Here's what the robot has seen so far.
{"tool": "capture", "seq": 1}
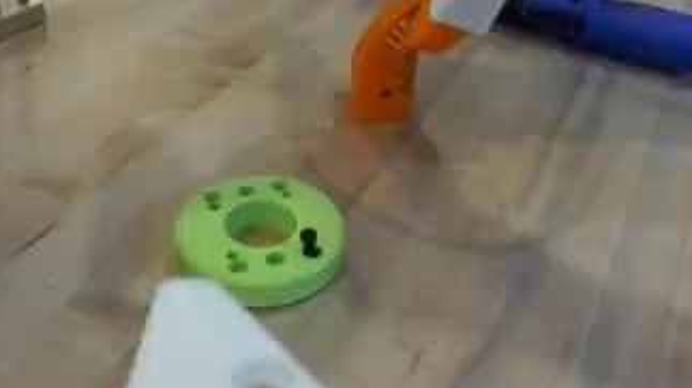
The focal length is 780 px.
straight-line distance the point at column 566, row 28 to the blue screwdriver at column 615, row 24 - 3.9 centimeters.
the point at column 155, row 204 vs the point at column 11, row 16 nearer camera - The point at column 155, row 204.
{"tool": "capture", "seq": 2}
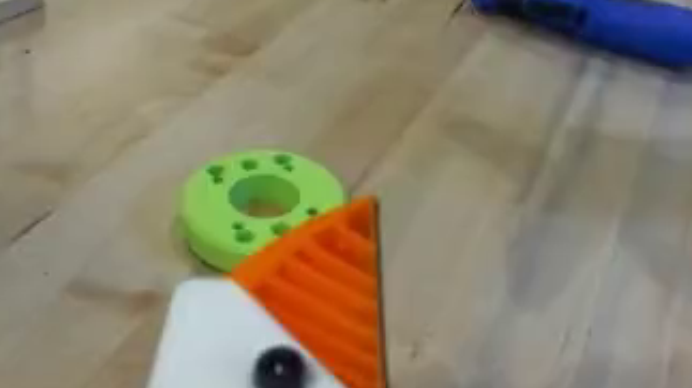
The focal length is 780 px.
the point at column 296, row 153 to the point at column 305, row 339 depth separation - 33.7 centimeters.
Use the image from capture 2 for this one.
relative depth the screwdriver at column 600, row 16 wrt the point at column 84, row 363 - 26.1 centimeters.
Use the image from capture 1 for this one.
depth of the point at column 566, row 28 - 63.0 centimeters.
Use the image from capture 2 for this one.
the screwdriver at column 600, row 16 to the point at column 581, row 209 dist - 21.8 centimeters.
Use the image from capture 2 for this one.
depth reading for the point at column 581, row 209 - 46.4 centimeters.
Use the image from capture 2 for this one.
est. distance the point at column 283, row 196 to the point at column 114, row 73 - 18.8 centimeters.
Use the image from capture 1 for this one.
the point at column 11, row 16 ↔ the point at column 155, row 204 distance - 24.4 centimeters.
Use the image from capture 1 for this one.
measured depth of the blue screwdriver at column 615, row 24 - 61.0 centimeters.
